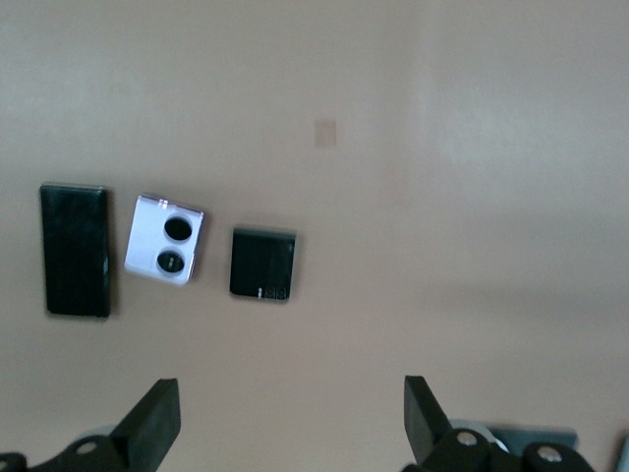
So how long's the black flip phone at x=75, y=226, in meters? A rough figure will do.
0.15 m
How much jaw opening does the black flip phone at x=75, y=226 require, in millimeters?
73 mm
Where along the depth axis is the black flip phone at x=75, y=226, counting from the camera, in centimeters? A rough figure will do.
43 cm
